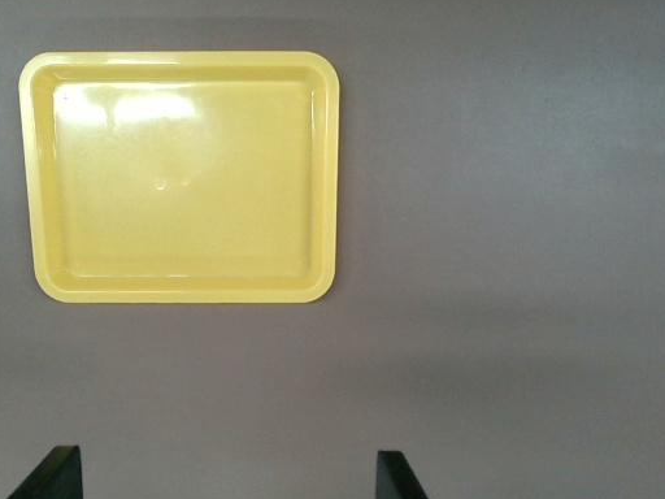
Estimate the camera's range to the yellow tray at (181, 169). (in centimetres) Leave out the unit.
56.6
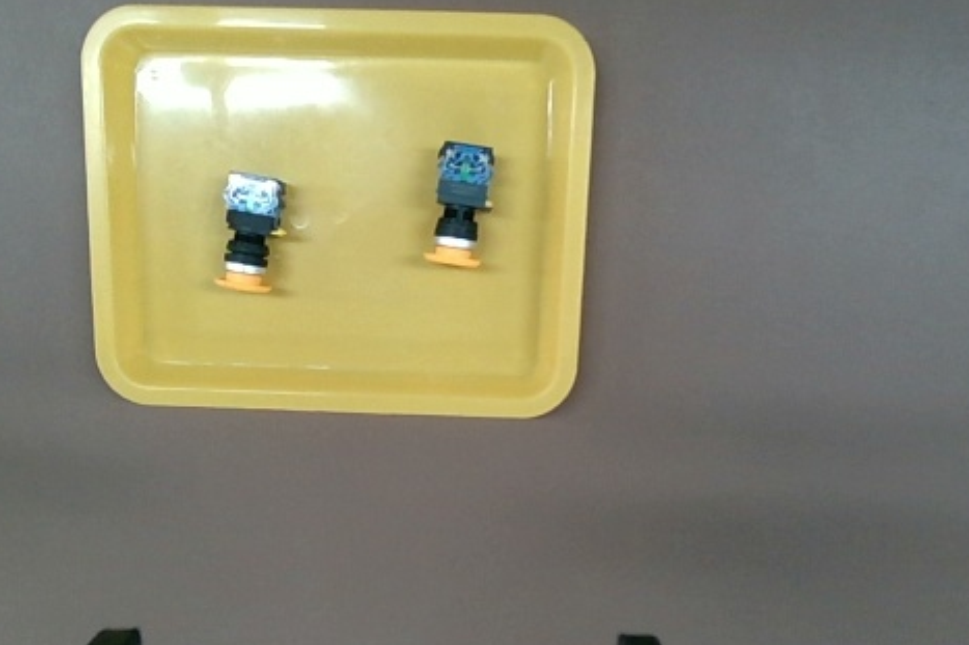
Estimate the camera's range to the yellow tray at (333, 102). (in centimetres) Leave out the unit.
55.1
